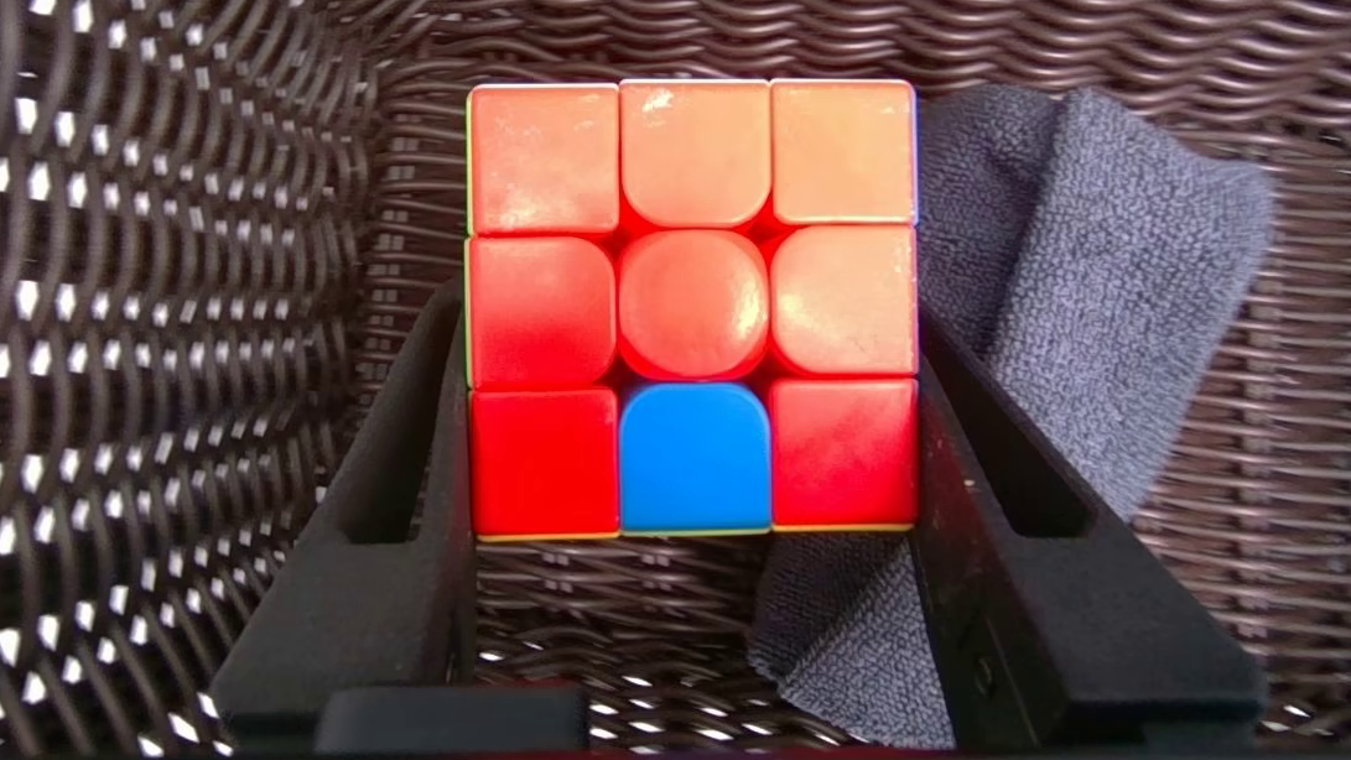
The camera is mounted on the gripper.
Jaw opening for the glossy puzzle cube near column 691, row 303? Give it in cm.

6.0cm.

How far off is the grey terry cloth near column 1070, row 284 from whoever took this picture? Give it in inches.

5.3in.

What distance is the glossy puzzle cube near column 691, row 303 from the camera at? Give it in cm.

10.5cm.

